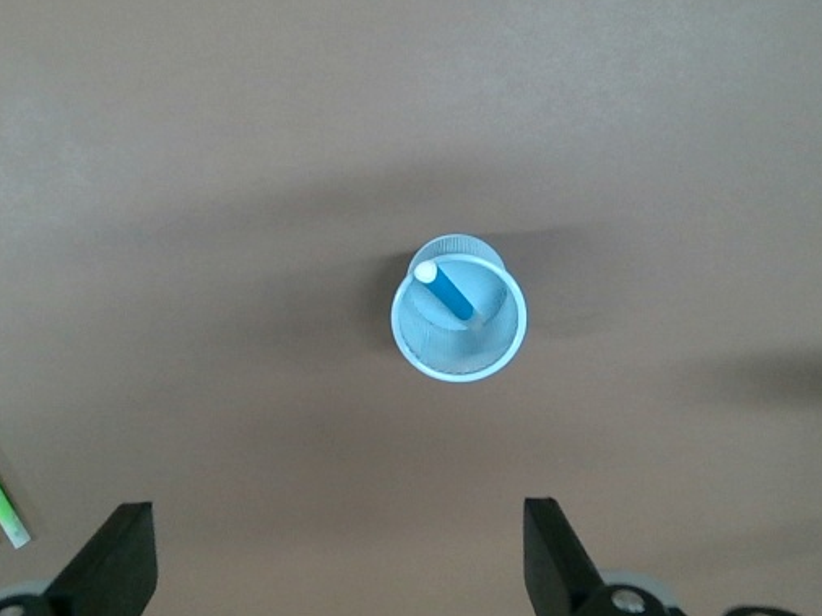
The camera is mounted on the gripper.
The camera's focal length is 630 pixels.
Query: How far is the blue marker located at (429, 273) displaced vertically from the end effector's aim, in the end effector frame?
Result: Up 38 millimetres
Query: How much reach is still needed along the approach axis to get level with the blue cup located at (450, 347)?
Result: 318 millimetres
Query: Sideways adjustment for the blue marker located at (429, 273)?
Result: Right 44 millimetres
Query: How should I move, left or right, to get my gripper in line with the blue cup located at (450, 347)?
Result: Right
